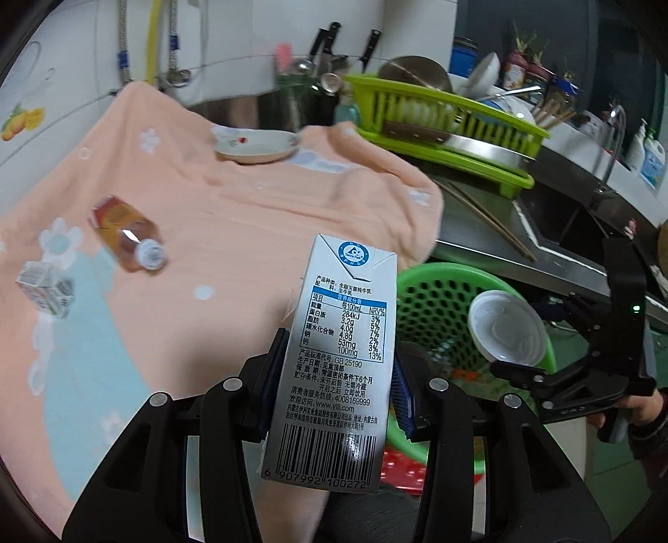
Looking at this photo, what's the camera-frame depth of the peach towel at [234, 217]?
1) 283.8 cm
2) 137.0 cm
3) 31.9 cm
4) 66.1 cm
3)
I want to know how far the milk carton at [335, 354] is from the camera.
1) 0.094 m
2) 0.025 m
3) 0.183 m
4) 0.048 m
1)
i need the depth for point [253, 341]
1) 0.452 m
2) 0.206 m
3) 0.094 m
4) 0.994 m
2)
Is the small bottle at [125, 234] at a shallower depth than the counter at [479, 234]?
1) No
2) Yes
2)
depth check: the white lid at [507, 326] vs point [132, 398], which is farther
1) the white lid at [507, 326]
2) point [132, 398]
1)
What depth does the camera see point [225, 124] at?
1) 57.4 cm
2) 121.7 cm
1)
